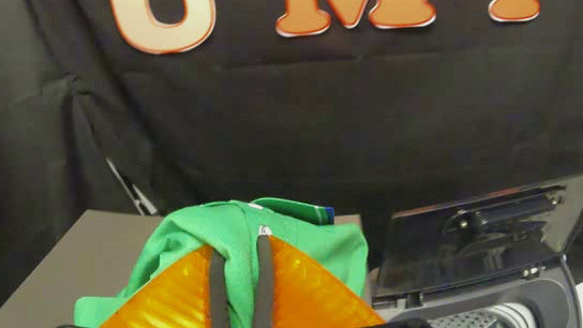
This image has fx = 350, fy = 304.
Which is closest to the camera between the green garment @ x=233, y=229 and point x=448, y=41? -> green garment @ x=233, y=229
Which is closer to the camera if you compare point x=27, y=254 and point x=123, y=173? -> point x=27, y=254
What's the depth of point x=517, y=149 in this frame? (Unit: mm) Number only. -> 894
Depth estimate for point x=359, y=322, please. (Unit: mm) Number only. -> 89
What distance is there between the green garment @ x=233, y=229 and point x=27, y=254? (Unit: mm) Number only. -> 1006
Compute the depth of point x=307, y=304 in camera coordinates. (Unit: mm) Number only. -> 99
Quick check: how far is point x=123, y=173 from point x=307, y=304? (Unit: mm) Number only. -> 1141
